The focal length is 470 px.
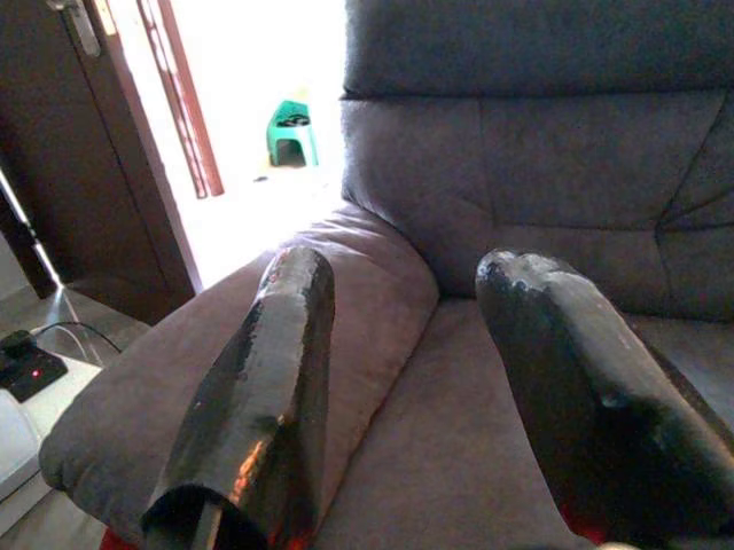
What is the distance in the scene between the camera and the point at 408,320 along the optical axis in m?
0.660

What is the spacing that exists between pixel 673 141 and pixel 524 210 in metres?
0.209

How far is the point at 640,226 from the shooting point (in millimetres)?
644

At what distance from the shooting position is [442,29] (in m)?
0.674

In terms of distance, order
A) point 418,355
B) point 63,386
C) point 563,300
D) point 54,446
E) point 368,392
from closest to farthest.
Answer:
point 563,300 → point 54,446 → point 368,392 → point 418,355 → point 63,386

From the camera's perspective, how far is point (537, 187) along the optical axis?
2.219 feet

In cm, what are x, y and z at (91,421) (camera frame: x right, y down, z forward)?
(-25.4, 14.5, 43.0)

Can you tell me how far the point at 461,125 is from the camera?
0.707 m

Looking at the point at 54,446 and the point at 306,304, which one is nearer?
the point at 306,304

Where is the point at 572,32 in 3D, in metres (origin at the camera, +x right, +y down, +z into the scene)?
(0.282, -0.314, 0.614)

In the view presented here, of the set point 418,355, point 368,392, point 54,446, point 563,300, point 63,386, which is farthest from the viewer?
point 63,386

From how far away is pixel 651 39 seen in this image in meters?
0.588

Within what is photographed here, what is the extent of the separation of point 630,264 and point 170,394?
0.615m

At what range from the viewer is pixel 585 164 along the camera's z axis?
65.1 cm

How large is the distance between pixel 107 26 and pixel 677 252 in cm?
112.0

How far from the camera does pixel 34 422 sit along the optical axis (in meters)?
0.733

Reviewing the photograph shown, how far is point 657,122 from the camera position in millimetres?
619

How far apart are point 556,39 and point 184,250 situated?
95.1 cm

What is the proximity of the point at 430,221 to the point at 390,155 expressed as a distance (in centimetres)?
12.6

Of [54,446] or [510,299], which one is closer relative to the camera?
[510,299]

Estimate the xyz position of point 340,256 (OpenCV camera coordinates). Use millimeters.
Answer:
(-34, -16, 675)

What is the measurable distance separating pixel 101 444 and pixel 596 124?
707 millimetres

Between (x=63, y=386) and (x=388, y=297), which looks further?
(x=63, y=386)
